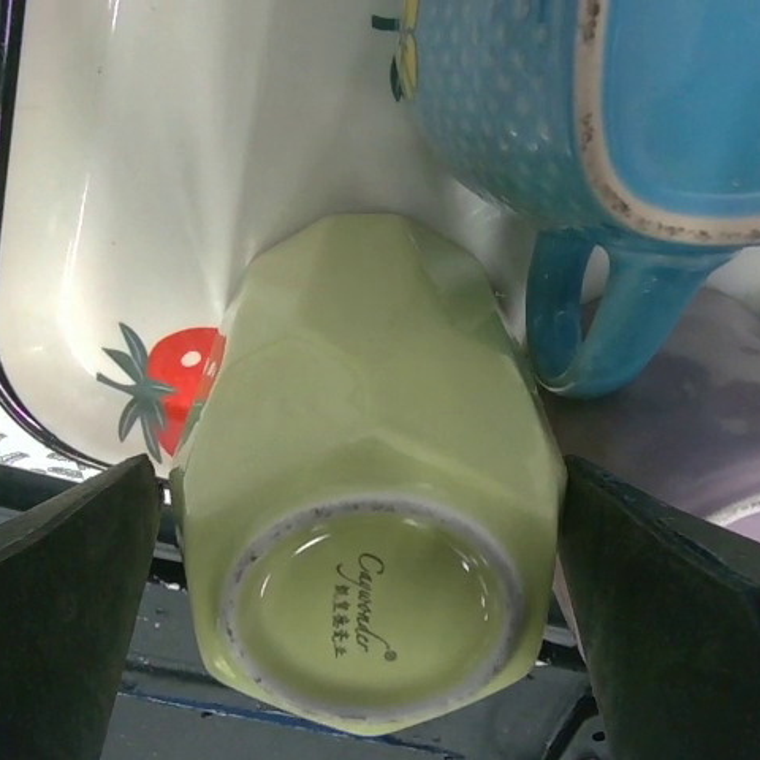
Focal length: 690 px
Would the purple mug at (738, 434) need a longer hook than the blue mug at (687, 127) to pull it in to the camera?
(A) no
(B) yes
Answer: (B) yes
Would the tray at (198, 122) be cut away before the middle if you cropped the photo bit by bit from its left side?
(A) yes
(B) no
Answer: (A) yes
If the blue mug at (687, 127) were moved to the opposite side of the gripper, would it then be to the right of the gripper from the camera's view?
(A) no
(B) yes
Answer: (A) no
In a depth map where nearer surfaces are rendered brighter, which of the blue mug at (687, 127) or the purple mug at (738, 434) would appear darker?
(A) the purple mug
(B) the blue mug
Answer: (A) the purple mug
